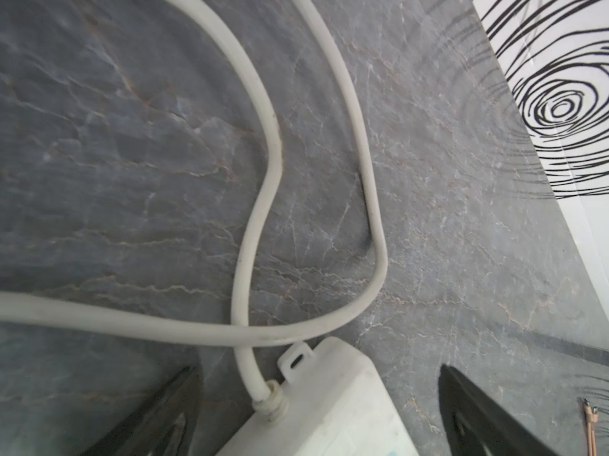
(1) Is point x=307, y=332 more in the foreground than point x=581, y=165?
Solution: Yes.
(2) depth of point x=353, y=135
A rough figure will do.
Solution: 14 cm.
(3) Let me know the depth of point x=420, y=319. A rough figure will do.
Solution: 17 cm.
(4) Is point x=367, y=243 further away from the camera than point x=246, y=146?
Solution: Yes.
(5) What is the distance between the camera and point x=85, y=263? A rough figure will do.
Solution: 8 cm.
